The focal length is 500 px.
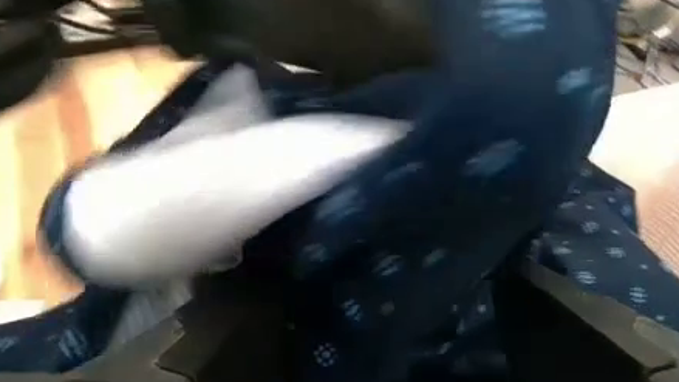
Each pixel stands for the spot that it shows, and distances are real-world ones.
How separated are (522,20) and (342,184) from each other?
0.033 m

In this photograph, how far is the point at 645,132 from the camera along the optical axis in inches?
10.52

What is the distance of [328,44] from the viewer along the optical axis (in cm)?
8.1

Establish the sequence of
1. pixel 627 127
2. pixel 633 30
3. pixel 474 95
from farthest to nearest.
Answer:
pixel 633 30 > pixel 627 127 > pixel 474 95

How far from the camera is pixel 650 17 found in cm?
264.8

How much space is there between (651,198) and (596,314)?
27.9 centimetres

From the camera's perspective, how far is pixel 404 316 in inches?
3.45

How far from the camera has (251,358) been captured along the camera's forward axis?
0.080 metres

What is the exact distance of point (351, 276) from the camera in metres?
0.085

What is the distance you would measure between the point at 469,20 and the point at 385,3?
0.037ft

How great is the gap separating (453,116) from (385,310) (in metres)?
0.037

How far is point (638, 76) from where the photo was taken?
7.655 feet

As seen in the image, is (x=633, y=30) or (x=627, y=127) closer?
(x=627, y=127)

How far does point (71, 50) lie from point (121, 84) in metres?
0.085

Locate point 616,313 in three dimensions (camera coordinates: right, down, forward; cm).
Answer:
(4.1, 1.8, 7.4)

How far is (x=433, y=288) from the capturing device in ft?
0.284

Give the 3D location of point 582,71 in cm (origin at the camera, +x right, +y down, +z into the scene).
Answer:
(3.3, -1.6, 6.9)

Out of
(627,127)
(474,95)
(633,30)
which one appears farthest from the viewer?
(633,30)

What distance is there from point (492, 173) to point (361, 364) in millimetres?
44

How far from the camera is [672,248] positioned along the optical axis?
30.3 centimetres

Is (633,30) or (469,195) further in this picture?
(633,30)

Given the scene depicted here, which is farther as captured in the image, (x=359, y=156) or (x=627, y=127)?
(x=627, y=127)

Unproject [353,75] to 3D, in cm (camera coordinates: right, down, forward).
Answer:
(0.2, -1.9, 8.2)
